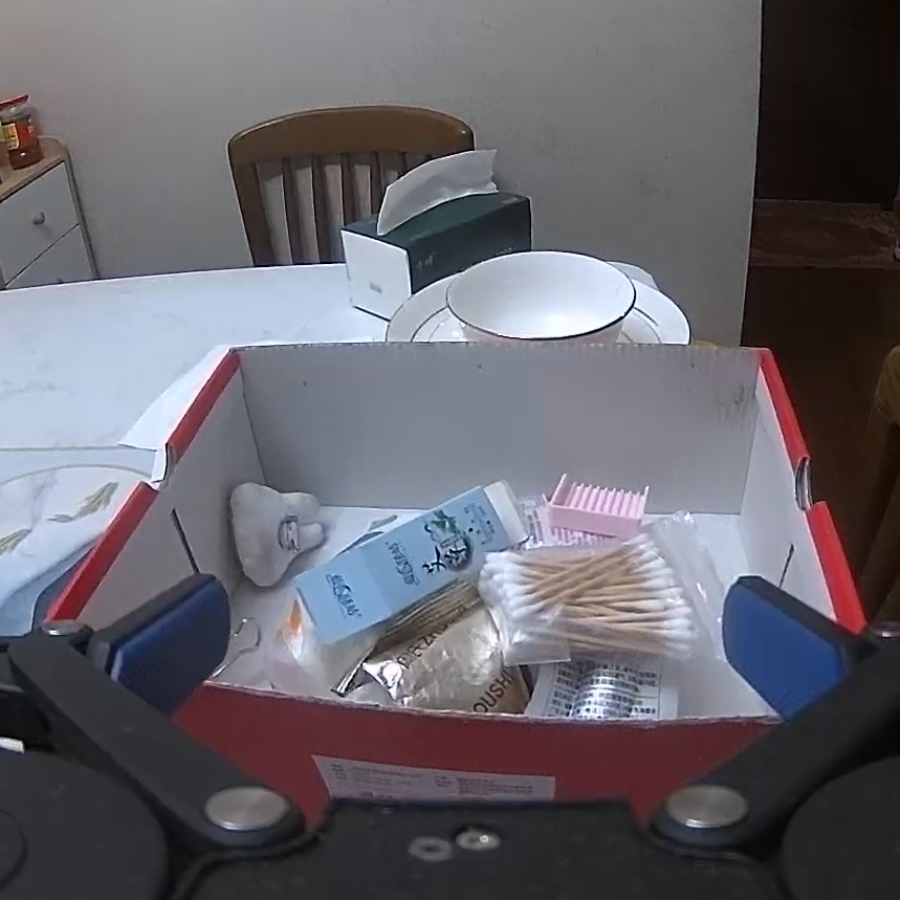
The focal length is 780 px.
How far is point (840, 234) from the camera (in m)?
2.627
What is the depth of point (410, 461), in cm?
42.6
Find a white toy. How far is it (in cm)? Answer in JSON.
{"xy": [272, 525], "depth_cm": 38.9}
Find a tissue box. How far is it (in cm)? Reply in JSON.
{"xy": [464, 232], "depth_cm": 62.7}
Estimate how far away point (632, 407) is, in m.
0.391
